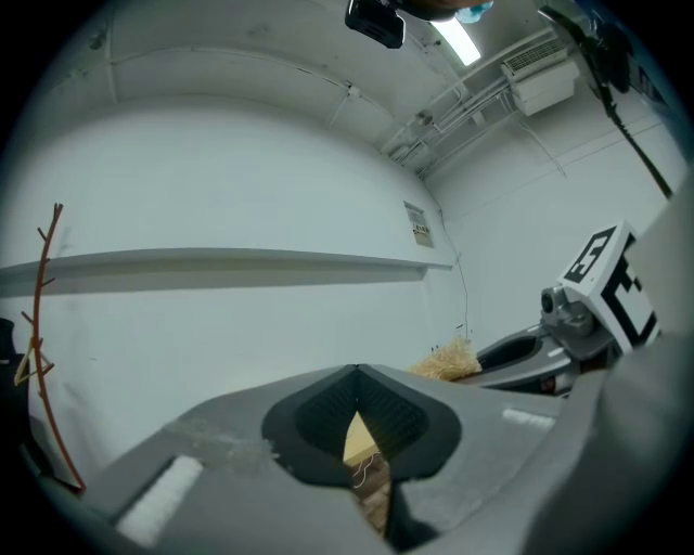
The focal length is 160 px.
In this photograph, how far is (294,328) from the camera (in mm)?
886

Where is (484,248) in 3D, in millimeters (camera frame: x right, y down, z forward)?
(1673, -382, 1659)

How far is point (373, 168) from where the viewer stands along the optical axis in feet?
5.07

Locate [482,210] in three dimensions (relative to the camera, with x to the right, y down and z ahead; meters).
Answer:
(1.687, -0.873, 1.637)

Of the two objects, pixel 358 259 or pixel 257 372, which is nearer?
pixel 257 372

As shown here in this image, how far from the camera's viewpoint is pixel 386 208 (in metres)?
1.44

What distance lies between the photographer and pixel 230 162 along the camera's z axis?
0.74 metres

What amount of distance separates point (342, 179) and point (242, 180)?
76.6 centimetres

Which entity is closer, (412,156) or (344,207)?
(344,207)

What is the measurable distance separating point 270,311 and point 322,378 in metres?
0.87

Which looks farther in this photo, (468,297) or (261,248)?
(468,297)

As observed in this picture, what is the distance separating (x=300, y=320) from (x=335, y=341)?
26.6 centimetres

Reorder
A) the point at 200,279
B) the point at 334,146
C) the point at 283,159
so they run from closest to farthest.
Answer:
the point at 200,279 → the point at 283,159 → the point at 334,146

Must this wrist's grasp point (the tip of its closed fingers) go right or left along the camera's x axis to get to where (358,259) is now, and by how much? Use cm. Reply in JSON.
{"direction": "right", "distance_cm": 6.4}

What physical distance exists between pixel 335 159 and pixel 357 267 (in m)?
0.98

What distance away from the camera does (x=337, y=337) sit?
1.02 meters

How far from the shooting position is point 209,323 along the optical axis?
65.1cm

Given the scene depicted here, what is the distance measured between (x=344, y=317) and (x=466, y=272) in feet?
5.79

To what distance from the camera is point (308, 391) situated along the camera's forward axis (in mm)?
68

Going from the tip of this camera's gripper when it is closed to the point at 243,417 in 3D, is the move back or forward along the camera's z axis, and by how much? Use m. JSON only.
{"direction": "back", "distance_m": 0.067}

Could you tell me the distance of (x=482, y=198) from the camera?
1.61 meters

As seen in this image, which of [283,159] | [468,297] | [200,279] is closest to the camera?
[200,279]

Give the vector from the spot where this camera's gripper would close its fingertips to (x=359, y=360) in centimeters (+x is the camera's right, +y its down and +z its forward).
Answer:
(6.8, 50.6, 95.0)

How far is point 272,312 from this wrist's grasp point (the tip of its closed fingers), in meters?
0.86

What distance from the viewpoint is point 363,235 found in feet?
3.83

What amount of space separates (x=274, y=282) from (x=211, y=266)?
357mm

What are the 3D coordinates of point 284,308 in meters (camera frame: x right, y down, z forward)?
(-0.362, 0.164, 0.885)
